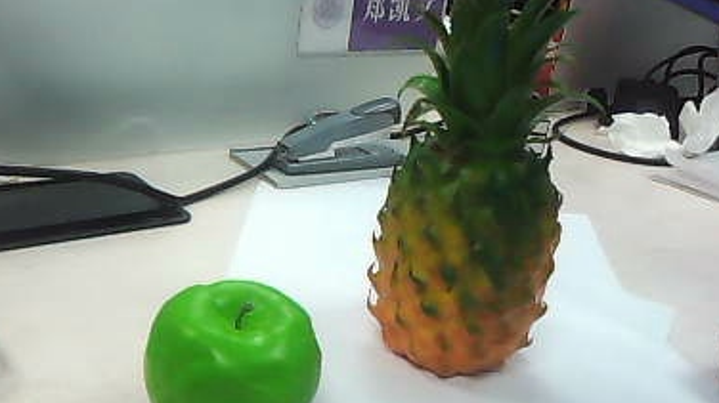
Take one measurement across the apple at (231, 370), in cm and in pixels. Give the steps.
Actual span ≈ 7.7 cm
Endpoints: (144, 370), (320, 370)
Apparent span = 320 − 144 = 176 px
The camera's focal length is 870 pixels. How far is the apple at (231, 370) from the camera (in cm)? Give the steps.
Depth = focal length × actual span / apparent span = 870 × 7.7 / 176 = 38.1 cm
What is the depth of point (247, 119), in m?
0.823
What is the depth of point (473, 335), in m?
0.456
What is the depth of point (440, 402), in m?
0.456
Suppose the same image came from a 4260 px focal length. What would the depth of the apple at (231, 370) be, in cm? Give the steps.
Depth = focal length × actual span / apparent span = 4260 × 7.7 / 176 = 186.4 cm
